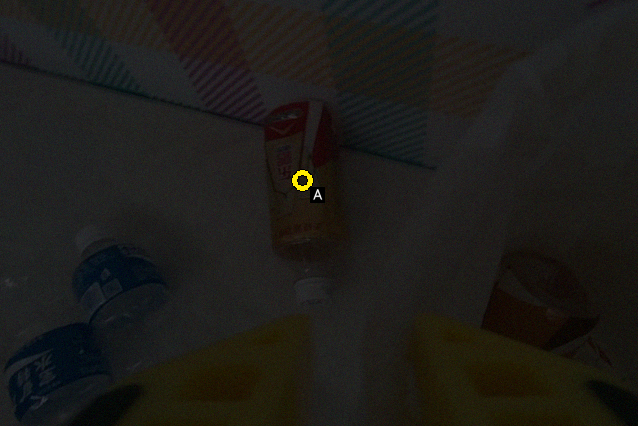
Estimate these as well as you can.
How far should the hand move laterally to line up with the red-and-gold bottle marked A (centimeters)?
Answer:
4.8 centimetres to the left
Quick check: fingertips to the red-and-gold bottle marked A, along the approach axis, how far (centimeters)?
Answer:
26.9 centimetres
